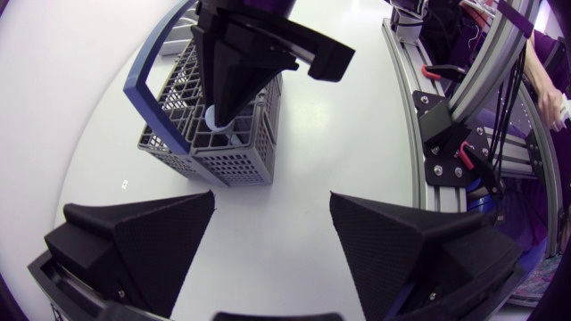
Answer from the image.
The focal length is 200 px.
Out of the pale blue utensil at column 211, row 117 and pixel column 227, row 214, the one further from the camera is pixel column 227, row 214.
Comparing pixel column 360, row 99 and pixel column 285, row 191, the smaller distance from the camera belongs to pixel column 285, row 191.
A string stretched from the pale blue utensil at column 211, row 117 to pixel column 227, row 214 would measure 161 millimetres.
The camera's distance to pixel column 440, row 176 comes out to 198 millimetres.
